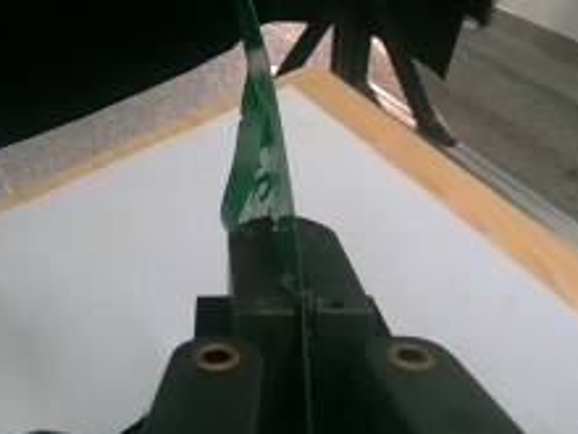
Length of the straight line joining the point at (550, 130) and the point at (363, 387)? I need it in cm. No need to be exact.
162 centimeters
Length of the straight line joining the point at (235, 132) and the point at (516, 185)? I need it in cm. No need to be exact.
102 centimeters
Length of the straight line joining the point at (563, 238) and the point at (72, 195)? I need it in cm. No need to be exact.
111 centimeters
